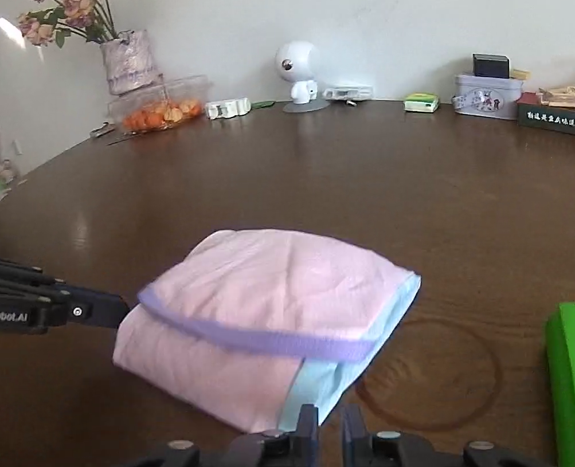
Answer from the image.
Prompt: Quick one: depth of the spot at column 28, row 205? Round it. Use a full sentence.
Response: The z-distance from the camera to the spot at column 28, row 205 is 26 in.

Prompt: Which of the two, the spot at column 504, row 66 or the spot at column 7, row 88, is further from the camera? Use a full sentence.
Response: Between the spot at column 504, row 66 and the spot at column 7, row 88, the greater distance from the camera belongs to the spot at column 7, row 88.

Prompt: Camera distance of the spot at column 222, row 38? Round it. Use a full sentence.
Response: The depth at the spot at column 222, row 38 is 34 in.

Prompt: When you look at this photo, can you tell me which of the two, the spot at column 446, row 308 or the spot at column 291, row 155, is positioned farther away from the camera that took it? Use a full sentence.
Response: Between the spot at column 446, row 308 and the spot at column 291, row 155, the more distant from the lens is the spot at column 291, row 155.

